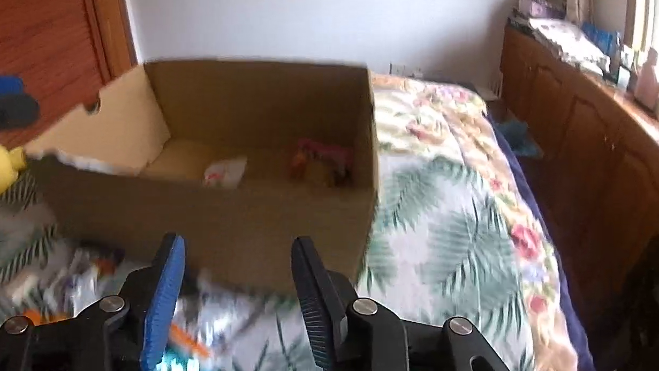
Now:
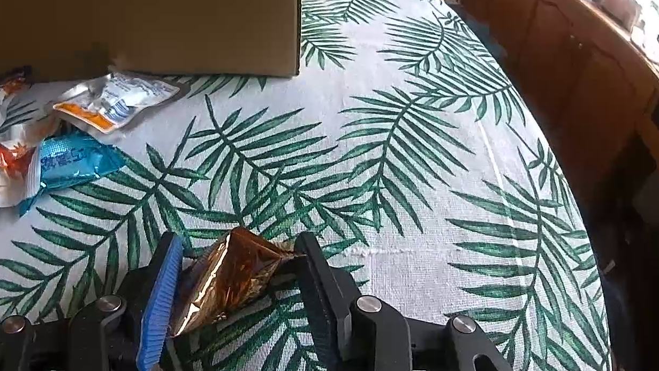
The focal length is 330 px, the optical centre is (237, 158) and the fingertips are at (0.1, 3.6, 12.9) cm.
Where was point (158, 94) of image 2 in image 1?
[240, 316]
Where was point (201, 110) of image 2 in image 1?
[273, 332]
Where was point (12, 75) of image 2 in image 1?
[101, 248]
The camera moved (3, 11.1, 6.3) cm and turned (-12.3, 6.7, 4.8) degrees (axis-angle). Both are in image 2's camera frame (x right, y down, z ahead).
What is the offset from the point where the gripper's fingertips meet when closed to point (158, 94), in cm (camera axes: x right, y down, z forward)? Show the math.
Match in image 1: (240, 316)
Lens distortion: too large to triangulate
Depth: about 19.4 cm
Right of the camera: about -4.8 cm
Down from the camera: about -3.9 cm
Offset = (right, down, depth) - fingertips = (-4.8, -3.9, 19.4) - (0.1, 3.6, 12.9) = (-4.9, -7.5, 6.5) cm
If I closed now, would that point be between the fingertips? no
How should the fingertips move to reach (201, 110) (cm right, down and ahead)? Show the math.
Match in image 1: (273, 332)
Lens distortion: too large to triangulate
Depth: about 19.3 cm
Right of the camera = (x - centre x) * depth / focal length = (201 - 237) * 19.3 / 330 = -2.1 cm
Down from the camera = (y - centre y) * depth / focal length = (110 - 158) * 19.3 / 330 = -2.8 cm
Offset = (right, down, depth) - fingertips = (-2.1, -2.8, 19.3) - (0.1, 3.6, 12.9) = (-2.2, -6.4, 6.4) cm
If I closed now, would that point be between the fingertips? no
